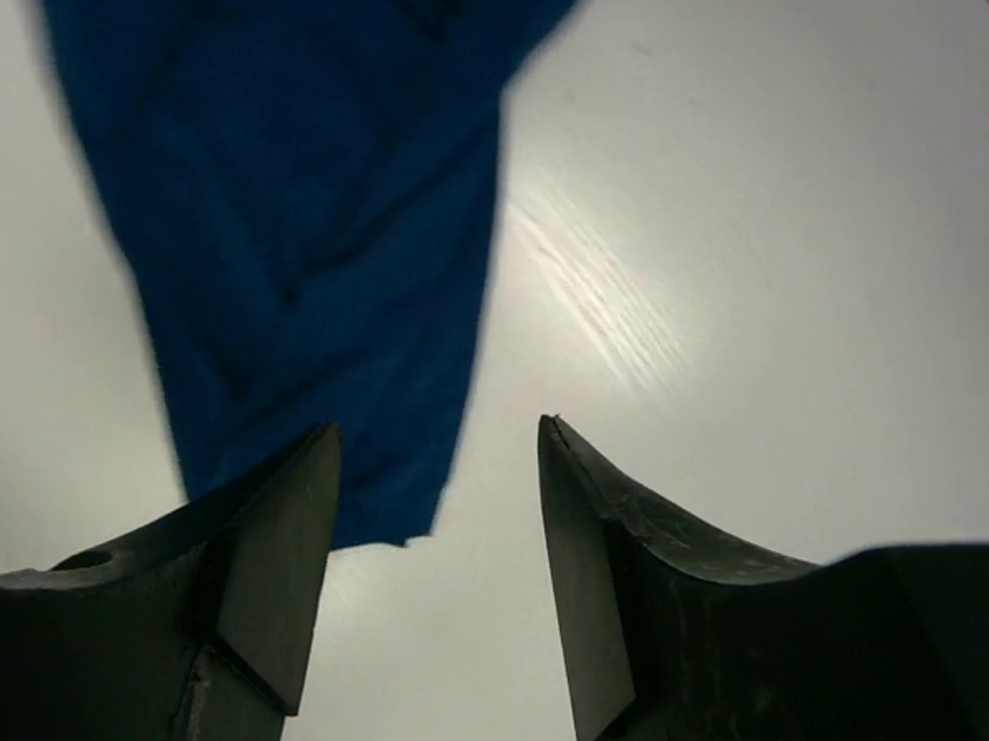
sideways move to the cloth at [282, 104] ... Left 9.2 cm
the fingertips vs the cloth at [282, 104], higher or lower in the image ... Lower
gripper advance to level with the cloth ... 25.4 cm
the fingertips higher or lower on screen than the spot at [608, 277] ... Lower
